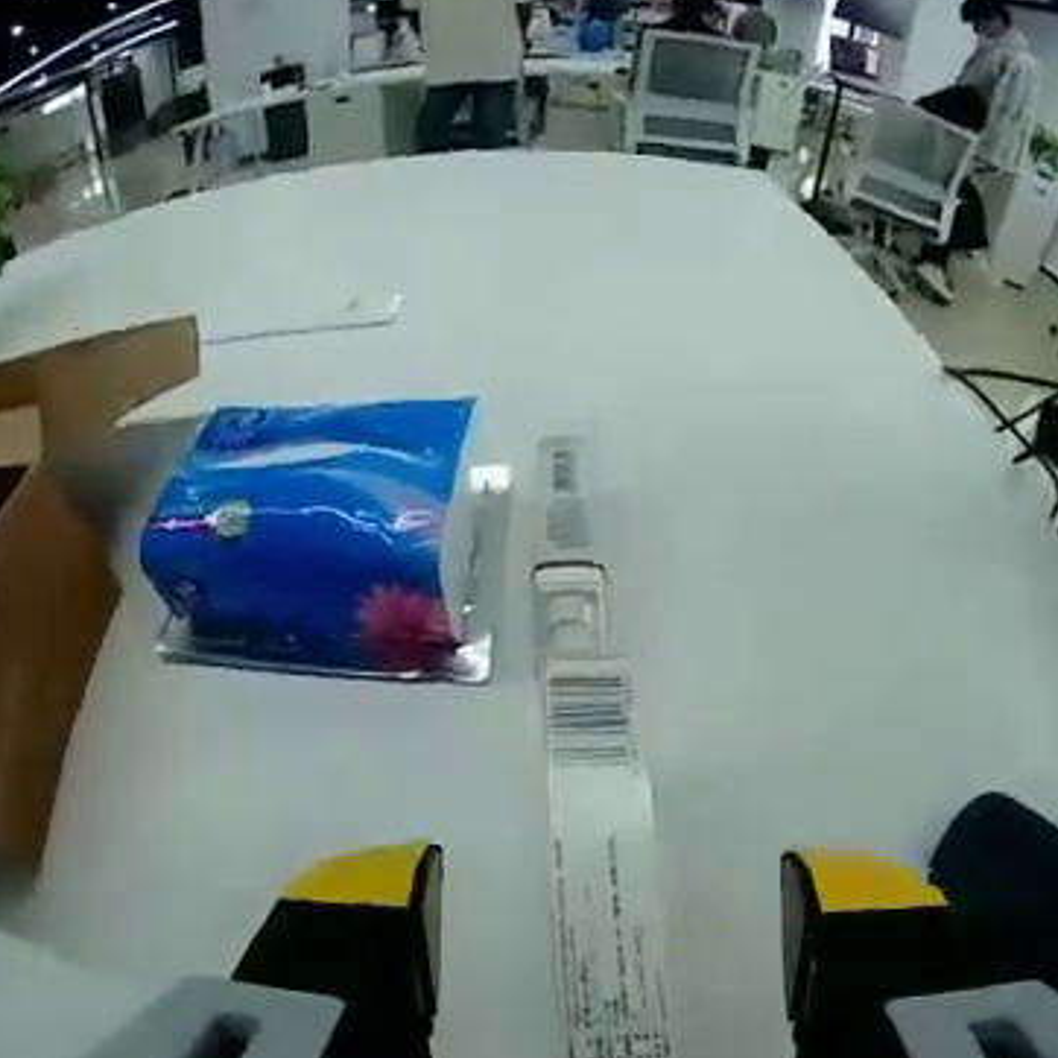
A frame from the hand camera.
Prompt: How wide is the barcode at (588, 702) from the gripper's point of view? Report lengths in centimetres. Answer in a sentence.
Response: Side to side, the width of the barcode at (588, 702) is about 2.2 centimetres.

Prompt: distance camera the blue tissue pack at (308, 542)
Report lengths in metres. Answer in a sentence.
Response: From where the picture was taken, the blue tissue pack at (308, 542) is about 0.204 metres away.

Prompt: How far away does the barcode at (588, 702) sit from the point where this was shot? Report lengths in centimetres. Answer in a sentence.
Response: From the lens, the barcode at (588, 702) is about 16.7 centimetres away.

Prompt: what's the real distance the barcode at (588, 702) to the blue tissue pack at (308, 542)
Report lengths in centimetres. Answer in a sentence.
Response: In the real scene, the barcode at (588, 702) and the blue tissue pack at (308, 542) are separated by 11.7 centimetres, point to point.

